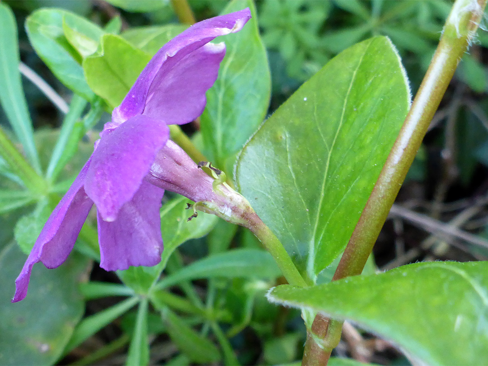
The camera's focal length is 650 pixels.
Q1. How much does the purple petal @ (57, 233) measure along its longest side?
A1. 2 cm or so.

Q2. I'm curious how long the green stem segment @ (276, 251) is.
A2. My estimate is 1 cm.

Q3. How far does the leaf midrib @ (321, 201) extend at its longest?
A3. Looks like 3 cm.

